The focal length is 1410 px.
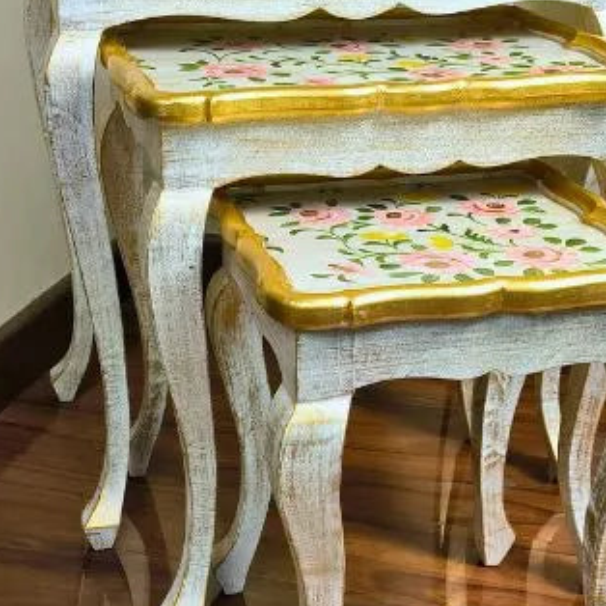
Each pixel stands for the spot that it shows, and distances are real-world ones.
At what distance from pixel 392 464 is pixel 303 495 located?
23.1 inches

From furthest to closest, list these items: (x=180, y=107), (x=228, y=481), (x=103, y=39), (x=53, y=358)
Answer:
(x=53, y=358) → (x=228, y=481) → (x=103, y=39) → (x=180, y=107)

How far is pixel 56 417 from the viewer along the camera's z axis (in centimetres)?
168

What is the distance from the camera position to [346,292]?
0.95 metres

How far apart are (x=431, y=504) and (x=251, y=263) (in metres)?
0.56

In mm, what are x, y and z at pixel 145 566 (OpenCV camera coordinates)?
(-154, 258, 1382)

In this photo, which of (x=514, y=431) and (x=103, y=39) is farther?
(x=514, y=431)

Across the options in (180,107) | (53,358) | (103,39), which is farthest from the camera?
(53,358)

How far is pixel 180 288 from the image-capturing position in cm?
112

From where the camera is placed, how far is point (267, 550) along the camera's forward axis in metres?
1.40

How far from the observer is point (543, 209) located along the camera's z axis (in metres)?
1.16

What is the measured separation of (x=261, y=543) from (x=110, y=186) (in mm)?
391

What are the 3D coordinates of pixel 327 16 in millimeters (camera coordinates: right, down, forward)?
(25, -291, 1443)

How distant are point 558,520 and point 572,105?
1.66 ft

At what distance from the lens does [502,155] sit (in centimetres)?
115

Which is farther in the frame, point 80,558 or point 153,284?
point 80,558

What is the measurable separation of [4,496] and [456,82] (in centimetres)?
70

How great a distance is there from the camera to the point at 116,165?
141 centimetres

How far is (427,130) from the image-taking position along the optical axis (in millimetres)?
1123

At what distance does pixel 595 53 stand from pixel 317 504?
51 centimetres

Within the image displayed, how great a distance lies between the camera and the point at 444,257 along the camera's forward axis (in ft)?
3.44

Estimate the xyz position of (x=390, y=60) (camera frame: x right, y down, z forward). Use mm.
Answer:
(77, -213, 1242)

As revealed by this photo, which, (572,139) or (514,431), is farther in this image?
(514,431)
